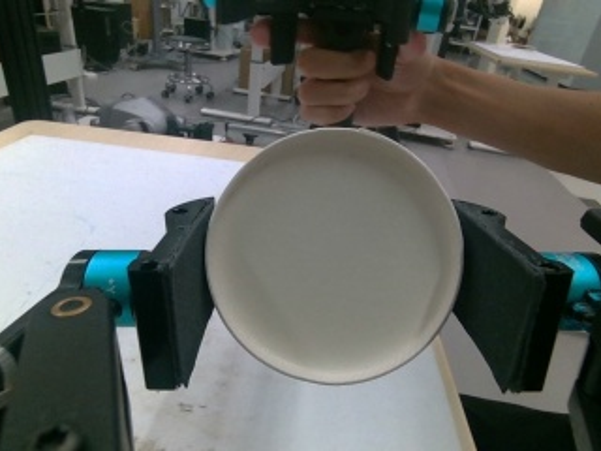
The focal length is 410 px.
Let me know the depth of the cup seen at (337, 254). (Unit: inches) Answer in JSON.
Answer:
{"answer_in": 3.6}
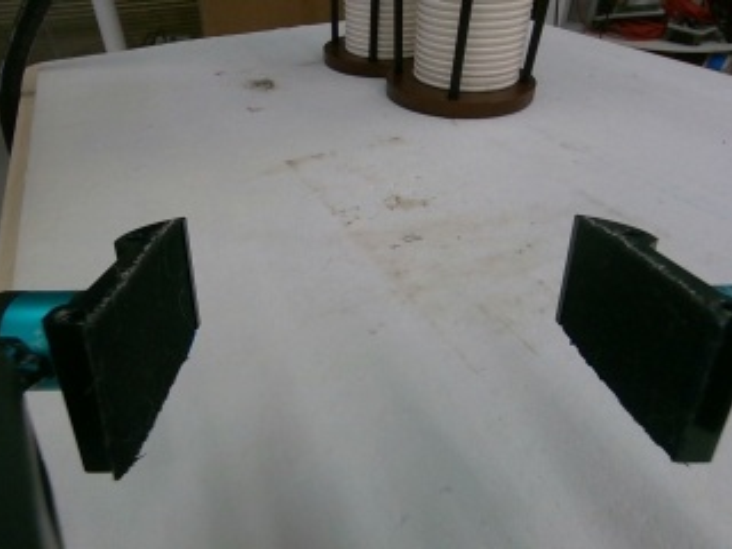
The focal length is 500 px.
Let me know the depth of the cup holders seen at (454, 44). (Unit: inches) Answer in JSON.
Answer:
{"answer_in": 12.7}
